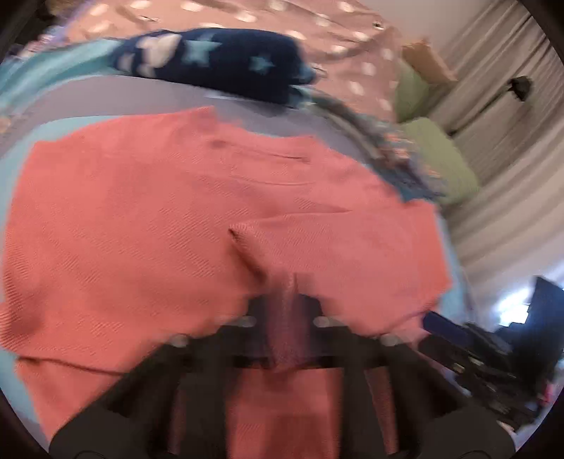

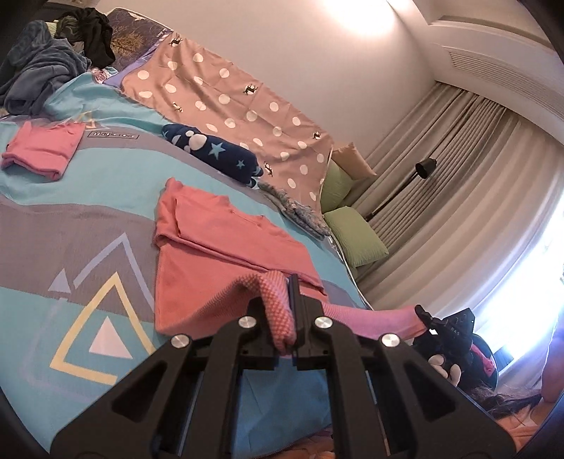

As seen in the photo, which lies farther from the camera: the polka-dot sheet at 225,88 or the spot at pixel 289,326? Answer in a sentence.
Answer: The polka-dot sheet at 225,88 sits farther back.
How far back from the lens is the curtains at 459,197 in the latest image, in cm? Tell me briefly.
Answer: Roughly 115 centimeters.
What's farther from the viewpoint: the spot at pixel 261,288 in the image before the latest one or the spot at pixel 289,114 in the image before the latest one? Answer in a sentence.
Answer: The spot at pixel 289,114 in the image before the latest one lies farther out.
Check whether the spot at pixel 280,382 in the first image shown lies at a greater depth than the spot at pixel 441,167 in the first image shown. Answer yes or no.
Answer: no
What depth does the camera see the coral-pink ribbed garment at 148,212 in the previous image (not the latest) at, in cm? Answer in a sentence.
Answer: I'd estimate 11 centimeters.
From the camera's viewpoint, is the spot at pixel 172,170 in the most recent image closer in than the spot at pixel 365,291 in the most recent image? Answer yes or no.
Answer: yes
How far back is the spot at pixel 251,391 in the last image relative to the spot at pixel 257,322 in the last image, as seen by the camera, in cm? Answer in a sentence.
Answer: That's about 12 centimeters.
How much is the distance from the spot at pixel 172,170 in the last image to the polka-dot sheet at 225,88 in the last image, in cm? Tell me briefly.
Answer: About 93 centimeters, straight-line.
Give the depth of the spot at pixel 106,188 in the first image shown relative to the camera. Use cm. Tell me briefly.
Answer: Roughly 10 centimeters.
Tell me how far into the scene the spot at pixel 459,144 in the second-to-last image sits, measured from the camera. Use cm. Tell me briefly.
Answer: 90 centimeters from the camera.
